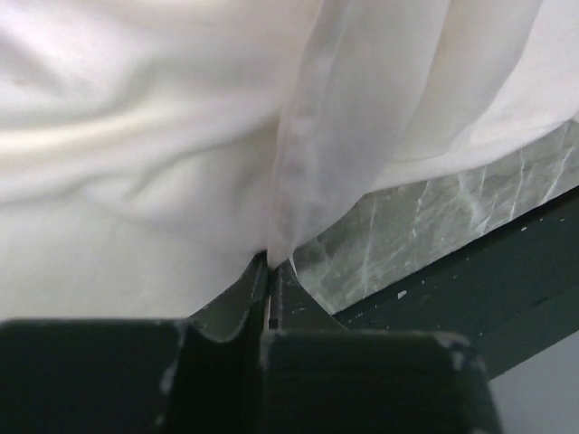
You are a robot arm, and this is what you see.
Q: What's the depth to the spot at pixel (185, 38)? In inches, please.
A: 4.3 in.
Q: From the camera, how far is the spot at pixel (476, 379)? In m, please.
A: Around 0.030 m.
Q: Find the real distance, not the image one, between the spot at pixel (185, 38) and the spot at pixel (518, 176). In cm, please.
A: It comes to 17.0 cm.
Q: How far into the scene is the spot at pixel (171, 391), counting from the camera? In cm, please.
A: The spot at pixel (171, 391) sits about 3.4 cm away.
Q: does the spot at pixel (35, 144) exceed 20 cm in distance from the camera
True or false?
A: False
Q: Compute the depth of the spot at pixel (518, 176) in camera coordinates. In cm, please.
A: I'd say 18.1 cm.
